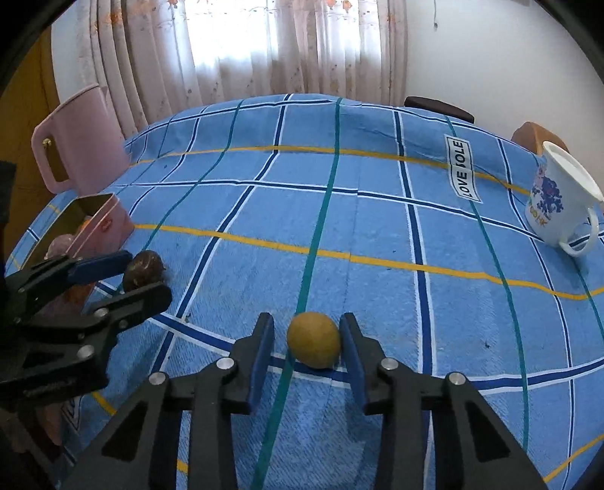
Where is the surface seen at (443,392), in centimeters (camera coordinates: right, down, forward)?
(4.9, 4.7, 6.1)

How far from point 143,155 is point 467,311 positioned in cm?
53.9

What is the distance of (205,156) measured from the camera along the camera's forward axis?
0.29 meters

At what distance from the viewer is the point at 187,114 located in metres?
0.32

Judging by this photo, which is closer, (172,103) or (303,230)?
(303,230)

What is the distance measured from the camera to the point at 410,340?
11.3 centimetres

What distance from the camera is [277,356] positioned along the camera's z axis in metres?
0.12

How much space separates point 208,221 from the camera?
191mm

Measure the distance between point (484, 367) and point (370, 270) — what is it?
0.324 ft

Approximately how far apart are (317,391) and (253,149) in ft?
0.94

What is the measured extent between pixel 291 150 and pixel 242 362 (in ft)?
0.83

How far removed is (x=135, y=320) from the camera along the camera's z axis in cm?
9.1

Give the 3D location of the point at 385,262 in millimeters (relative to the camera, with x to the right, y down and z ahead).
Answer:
(55, 2, 151)

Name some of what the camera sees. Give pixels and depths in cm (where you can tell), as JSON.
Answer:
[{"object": "small yellow fruit", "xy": [314, 343], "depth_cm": 10.2}, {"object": "tall pink jug", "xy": [77, 138]}, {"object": "brown fruit", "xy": [144, 270], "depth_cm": 13.3}, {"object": "box", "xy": [99, 222]}]

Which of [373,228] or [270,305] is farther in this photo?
[373,228]

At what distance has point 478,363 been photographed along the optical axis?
0.312 feet

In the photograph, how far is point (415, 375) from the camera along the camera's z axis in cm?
6.7
